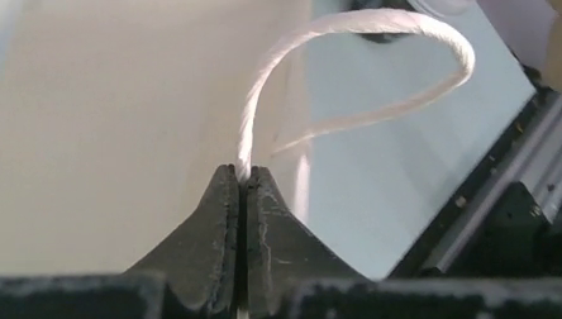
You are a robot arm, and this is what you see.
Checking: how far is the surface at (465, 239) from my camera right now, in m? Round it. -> Around 0.56 m.
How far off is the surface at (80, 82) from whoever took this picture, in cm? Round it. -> Around 35 cm.
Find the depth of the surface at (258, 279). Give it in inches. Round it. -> Around 3 in.
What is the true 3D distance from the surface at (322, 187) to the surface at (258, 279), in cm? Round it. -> Around 41 cm.
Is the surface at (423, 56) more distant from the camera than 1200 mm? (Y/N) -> N.
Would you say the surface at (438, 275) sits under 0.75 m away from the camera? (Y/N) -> Y.
